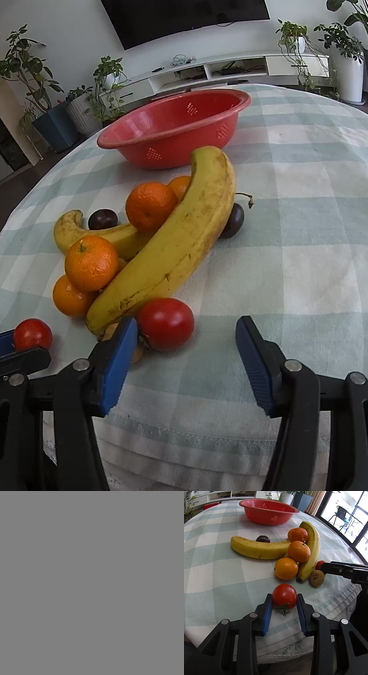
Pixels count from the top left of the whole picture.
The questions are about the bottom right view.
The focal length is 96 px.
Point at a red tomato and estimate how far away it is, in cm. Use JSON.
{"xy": [284, 596], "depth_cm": 10.3}
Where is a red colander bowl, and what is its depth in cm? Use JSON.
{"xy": [270, 511], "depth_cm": 19.2}
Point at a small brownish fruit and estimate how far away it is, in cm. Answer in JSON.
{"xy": [317, 578], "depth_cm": 16.0}
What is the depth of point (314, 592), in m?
0.156
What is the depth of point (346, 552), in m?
0.324
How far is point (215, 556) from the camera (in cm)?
14.4
